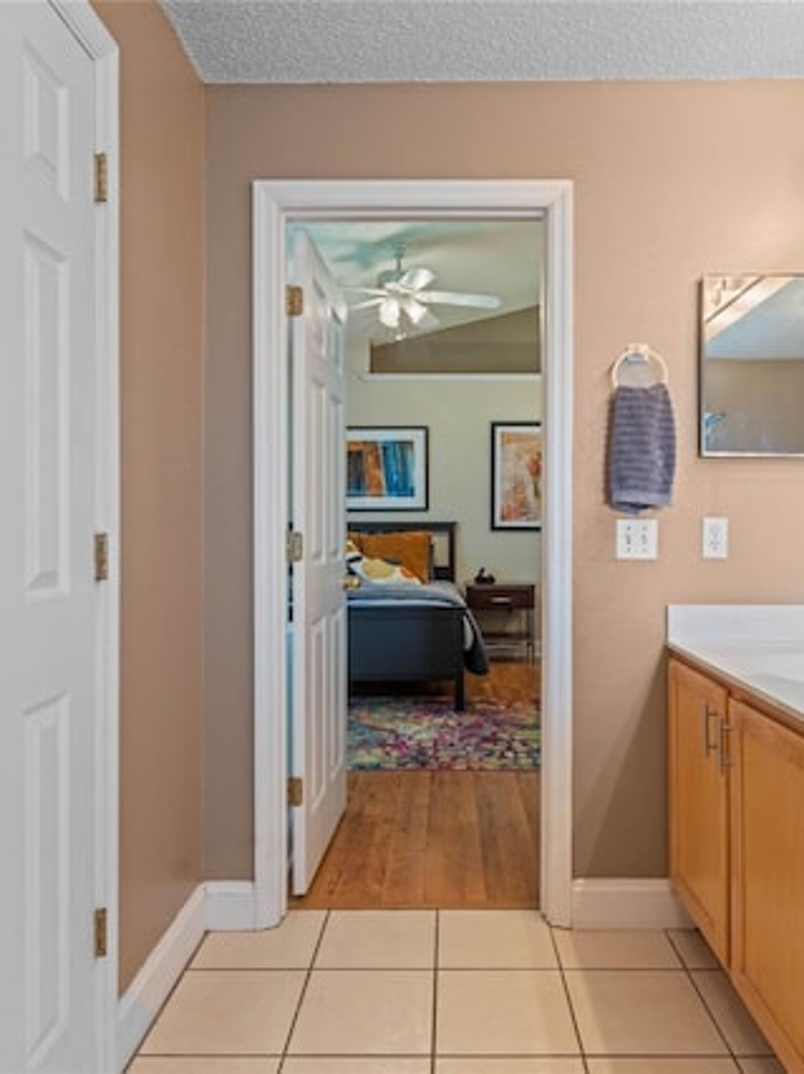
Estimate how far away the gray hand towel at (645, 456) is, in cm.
215.8
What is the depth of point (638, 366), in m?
2.23
